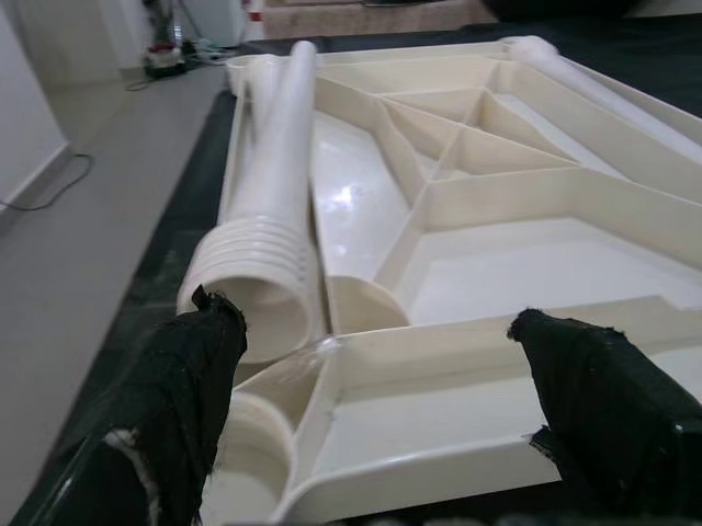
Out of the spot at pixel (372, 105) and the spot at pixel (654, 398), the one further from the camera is the spot at pixel (372, 105).
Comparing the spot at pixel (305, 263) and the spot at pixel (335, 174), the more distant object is the spot at pixel (335, 174).
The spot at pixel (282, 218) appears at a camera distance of 18.8 cm.
